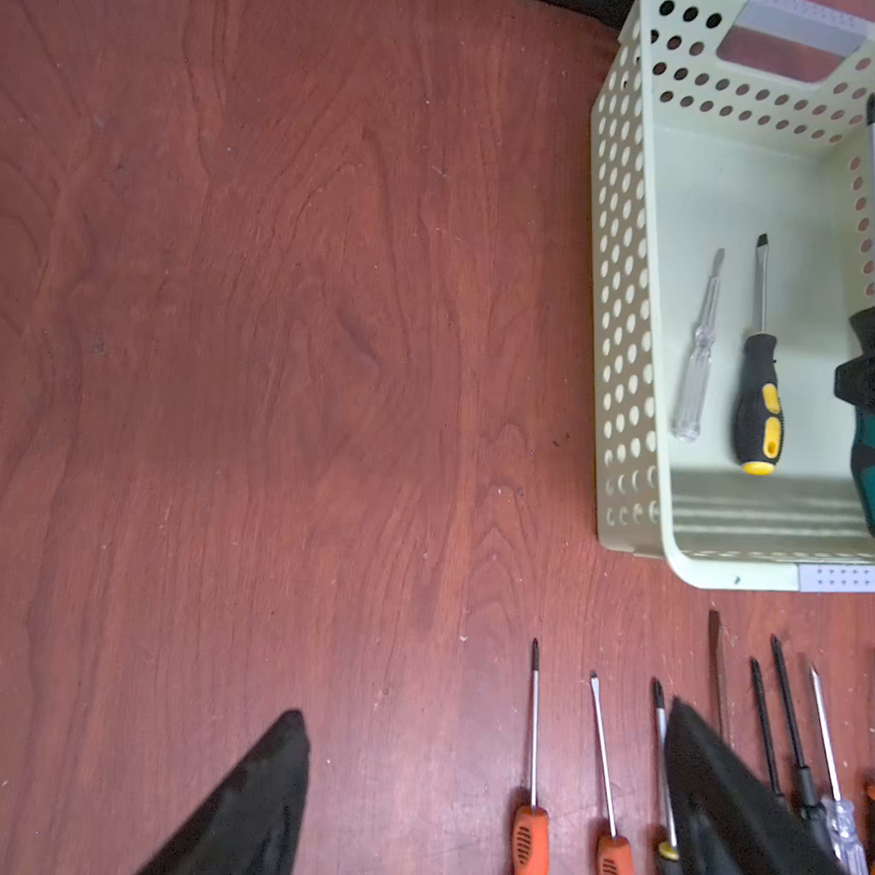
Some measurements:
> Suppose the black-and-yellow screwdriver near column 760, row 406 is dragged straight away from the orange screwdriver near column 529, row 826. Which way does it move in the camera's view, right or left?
Right.
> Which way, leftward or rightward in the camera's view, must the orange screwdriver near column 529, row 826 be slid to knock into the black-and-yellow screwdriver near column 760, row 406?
Rightward.
